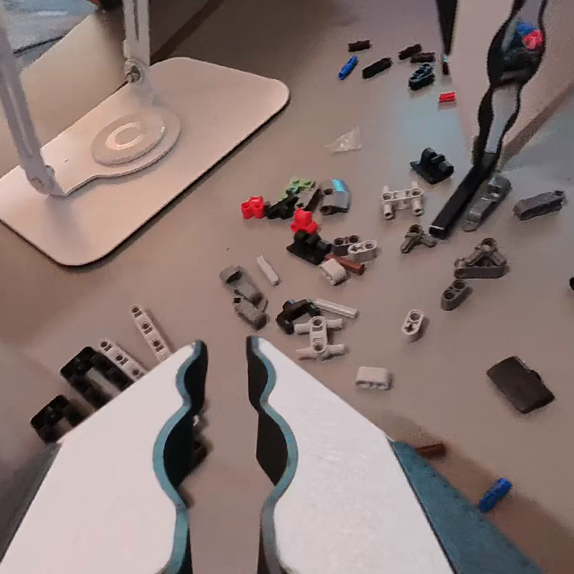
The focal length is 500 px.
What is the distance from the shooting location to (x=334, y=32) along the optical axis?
48.7cm

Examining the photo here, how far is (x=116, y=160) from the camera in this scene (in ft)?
1.306

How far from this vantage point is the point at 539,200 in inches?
11.61

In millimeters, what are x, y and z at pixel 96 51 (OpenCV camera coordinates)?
(-206, -237, 572)

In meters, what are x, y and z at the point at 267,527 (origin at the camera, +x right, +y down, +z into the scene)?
(-0.003, 0.037, 0.071)

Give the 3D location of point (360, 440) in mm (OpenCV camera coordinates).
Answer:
(14, 30, 94)

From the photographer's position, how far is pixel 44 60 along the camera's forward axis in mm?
588

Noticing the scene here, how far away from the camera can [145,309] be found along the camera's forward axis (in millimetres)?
302

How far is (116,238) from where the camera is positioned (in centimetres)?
34.8

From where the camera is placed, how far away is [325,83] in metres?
0.435

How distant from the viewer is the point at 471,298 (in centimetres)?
26.8

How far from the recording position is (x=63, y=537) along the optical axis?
6.5 centimetres
